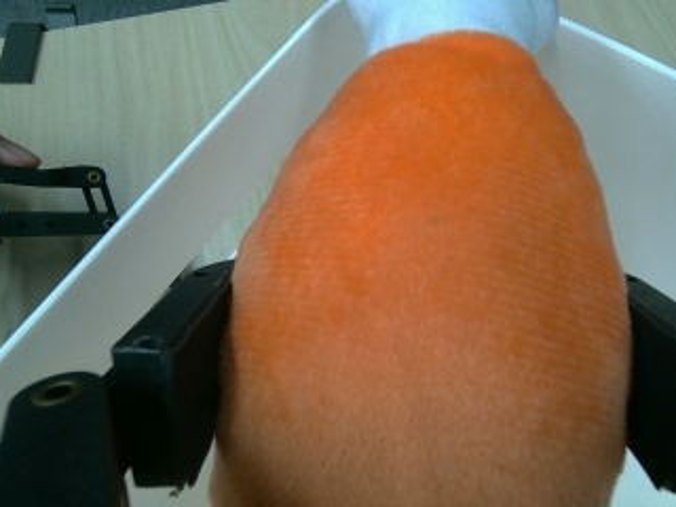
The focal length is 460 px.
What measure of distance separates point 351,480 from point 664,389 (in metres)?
0.047

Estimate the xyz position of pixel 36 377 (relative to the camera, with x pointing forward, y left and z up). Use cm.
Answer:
(11.1, 7.1, -2.9)

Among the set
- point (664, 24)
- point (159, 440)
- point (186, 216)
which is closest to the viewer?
point (159, 440)

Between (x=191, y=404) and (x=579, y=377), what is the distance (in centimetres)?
5.4

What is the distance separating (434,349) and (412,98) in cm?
3.6

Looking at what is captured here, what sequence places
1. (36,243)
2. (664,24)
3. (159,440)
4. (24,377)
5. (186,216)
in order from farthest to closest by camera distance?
(664,24)
(36,243)
(186,216)
(24,377)
(159,440)

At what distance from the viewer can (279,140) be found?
0.146 metres

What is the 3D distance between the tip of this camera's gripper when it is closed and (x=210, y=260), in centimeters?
17.3

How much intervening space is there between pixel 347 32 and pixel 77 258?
0.680 feet

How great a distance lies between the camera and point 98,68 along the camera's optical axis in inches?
11.85

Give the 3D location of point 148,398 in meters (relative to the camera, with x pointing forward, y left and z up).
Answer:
(0.064, 0.026, -0.020)

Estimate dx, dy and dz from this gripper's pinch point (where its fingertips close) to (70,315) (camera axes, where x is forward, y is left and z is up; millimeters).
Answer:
(3, 80, -7)

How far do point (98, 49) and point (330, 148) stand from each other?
30.7cm

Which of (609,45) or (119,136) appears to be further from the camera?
(119,136)

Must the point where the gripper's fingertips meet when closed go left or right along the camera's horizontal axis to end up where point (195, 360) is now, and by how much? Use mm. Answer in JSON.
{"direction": "left", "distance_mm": 35}

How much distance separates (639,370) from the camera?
6.9 cm

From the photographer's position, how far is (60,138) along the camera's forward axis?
0.287 m

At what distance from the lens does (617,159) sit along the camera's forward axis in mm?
159

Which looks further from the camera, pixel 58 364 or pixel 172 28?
pixel 172 28

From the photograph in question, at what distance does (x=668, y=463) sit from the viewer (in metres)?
0.063

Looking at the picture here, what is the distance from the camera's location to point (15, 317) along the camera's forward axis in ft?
0.841

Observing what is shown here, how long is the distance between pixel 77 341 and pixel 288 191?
84 millimetres

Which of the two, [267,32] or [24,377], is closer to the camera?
[24,377]

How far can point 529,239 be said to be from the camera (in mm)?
59

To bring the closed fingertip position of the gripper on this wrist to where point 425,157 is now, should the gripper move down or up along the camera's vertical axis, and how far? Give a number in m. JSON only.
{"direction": "up", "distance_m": 0.022}

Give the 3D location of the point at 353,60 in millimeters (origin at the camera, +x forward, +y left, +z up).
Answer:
(147, -5, 62)

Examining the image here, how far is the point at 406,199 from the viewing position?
60mm
